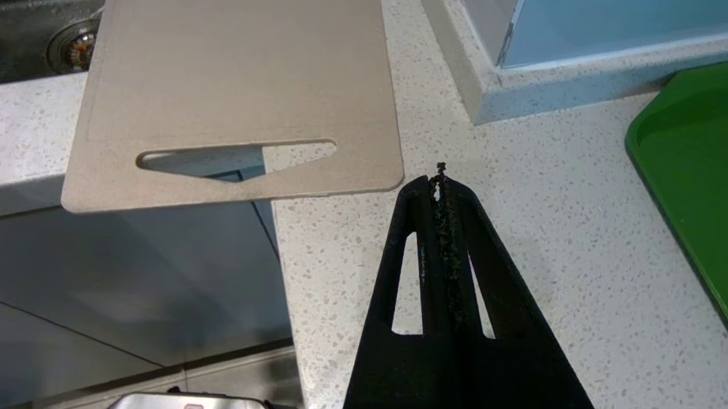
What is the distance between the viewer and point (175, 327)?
820mm

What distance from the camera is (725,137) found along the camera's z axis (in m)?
0.380

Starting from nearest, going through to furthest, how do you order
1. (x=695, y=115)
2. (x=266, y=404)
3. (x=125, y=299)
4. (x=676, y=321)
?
(x=676, y=321) → (x=695, y=115) → (x=125, y=299) → (x=266, y=404)

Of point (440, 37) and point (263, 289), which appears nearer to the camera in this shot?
point (440, 37)

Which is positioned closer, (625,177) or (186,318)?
(625,177)

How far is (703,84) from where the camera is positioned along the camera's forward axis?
14.83 inches

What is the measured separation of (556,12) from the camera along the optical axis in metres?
0.321

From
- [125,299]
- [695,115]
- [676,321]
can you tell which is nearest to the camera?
[676,321]

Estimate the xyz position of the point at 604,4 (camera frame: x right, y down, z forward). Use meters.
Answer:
(0.170, -0.142, 0.323)

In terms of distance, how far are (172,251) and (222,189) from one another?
0.783 ft

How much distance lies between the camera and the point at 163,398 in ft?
2.873

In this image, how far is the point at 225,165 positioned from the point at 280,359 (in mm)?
896

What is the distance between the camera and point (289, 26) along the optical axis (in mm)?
437

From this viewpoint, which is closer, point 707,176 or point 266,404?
point 707,176

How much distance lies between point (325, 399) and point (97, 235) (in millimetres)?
325

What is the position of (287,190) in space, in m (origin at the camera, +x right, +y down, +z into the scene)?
(-0.057, -0.010, 0.358)

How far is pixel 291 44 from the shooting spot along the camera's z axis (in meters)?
0.428

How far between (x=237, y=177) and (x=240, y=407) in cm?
62.4

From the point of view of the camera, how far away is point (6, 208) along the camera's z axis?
412 mm

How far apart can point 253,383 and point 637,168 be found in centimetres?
103.4

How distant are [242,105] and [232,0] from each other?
0.127m

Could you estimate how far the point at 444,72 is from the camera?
41.3cm

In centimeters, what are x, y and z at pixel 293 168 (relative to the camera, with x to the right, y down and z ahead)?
(-5.4, -2.8, 36.7)
